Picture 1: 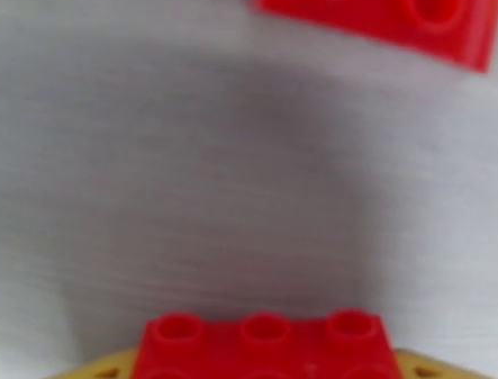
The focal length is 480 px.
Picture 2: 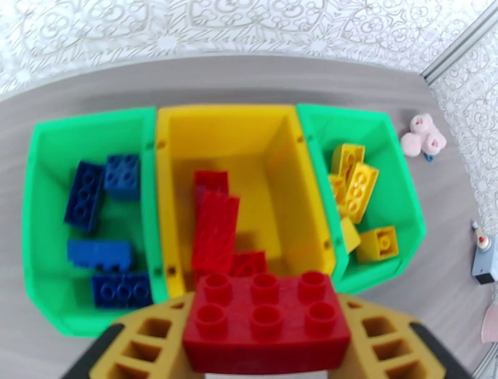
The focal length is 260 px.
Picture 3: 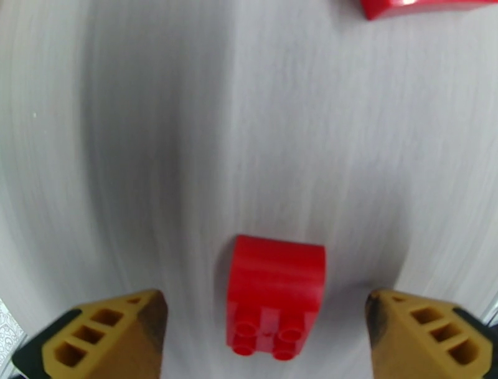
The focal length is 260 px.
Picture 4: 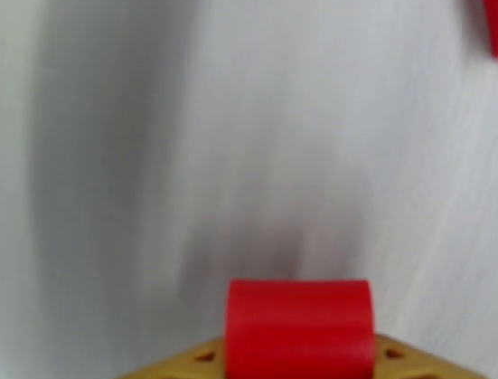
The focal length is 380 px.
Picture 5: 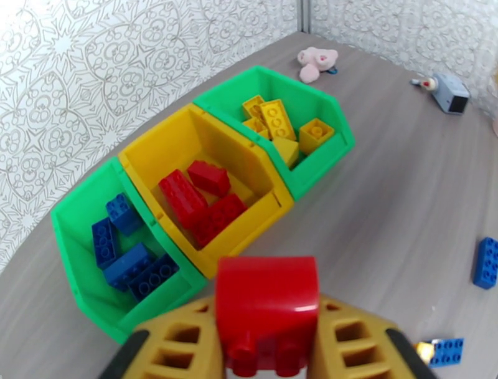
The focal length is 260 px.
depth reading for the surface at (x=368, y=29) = 21.5 inches
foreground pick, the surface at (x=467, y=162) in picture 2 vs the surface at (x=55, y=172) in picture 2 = the surface at (x=55, y=172) in picture 2
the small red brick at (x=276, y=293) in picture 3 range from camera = 3.0 inches
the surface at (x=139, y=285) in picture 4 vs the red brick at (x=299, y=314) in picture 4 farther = the surface at (x=139, y=285) in picture 4
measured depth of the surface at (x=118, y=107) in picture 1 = 3.2 inches
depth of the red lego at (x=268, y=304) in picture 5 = 2.7 inches
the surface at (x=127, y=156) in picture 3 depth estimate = 3.3 inches
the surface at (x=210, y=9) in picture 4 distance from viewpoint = 3.9 inches
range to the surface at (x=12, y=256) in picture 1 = 3.6 inches
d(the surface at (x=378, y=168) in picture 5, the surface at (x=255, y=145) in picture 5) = 7.0 inches
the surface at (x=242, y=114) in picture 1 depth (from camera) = 3.3 inches
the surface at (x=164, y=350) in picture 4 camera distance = 5.7 inches
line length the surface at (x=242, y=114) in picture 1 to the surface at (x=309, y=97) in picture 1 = 0.5 inches
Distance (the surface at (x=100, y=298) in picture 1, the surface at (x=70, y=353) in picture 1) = 0.8 inches
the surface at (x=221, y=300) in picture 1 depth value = 3.8 inches
